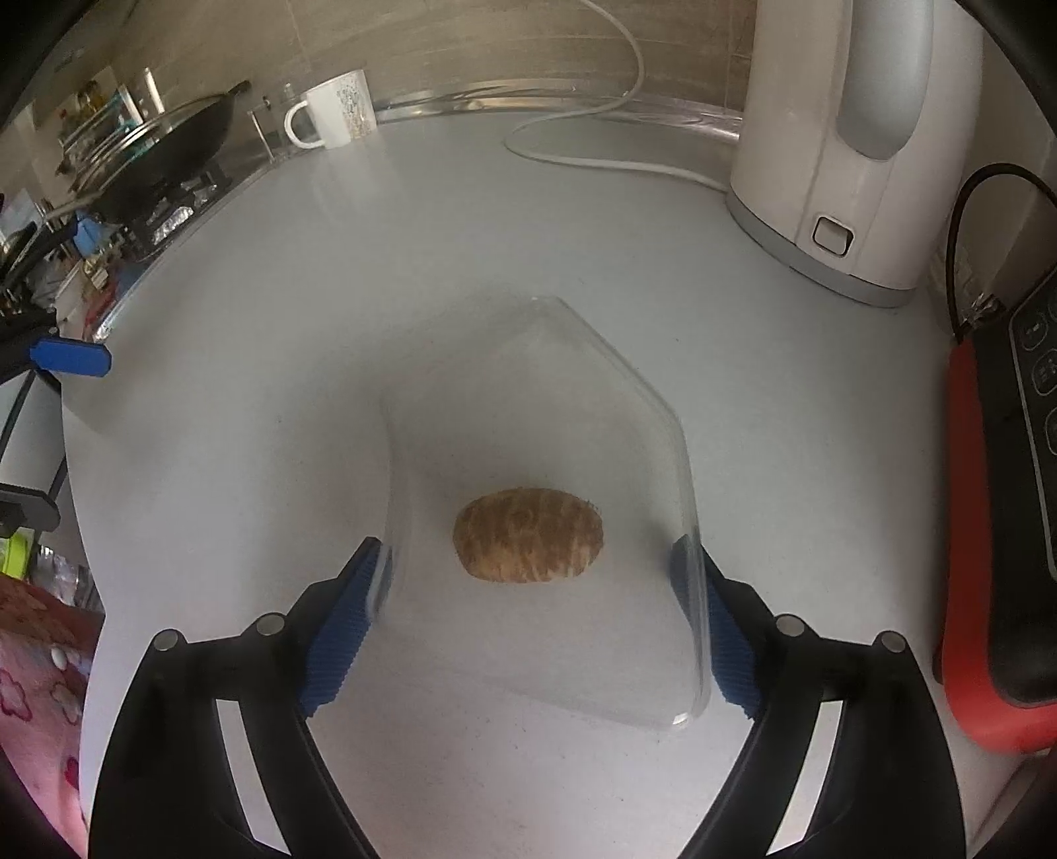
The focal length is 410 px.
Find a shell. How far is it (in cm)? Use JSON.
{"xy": [512, 535], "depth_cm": 10.7}
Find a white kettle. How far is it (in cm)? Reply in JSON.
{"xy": [827, 177], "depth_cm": 12.3}
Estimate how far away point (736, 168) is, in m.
0.191
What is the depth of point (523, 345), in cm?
16.8
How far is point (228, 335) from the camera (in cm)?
21.1
